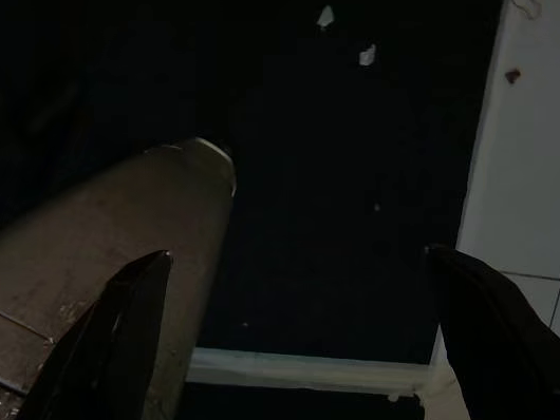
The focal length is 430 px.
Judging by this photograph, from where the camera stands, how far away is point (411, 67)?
43.0 cm

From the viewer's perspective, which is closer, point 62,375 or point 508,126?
point 62,375

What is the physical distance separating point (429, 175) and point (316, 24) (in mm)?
193

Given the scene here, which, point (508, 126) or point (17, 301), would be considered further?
point (508, 126)

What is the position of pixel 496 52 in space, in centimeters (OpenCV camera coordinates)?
(21.8, -16.0, 43.8)

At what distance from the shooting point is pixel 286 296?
0.469 m

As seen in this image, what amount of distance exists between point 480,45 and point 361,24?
4.88 inches

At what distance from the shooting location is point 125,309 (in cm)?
8.0

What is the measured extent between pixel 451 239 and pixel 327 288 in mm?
145

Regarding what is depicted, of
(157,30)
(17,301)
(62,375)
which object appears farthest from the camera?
(157,30)

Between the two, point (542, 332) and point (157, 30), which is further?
point (157, 30)

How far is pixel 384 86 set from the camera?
0.431 metres

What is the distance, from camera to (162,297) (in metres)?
0.095

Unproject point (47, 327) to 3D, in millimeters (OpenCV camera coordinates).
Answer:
(-49, 25, 89)

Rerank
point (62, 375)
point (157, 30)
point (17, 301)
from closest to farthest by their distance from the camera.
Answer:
point (62, 375)
point (17, 301)
point (157, 30)

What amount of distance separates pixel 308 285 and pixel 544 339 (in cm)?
39.9

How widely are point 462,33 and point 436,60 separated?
0.118ft

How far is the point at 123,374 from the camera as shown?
7.6cm

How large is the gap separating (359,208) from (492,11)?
0.773ft

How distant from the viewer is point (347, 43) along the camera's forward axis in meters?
0.418

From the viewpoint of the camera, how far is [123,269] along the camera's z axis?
8.8 centimetres

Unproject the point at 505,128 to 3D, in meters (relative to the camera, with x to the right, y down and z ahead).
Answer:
(0.236, -0.086, 0.456)

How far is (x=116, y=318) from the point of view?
0.254 ft
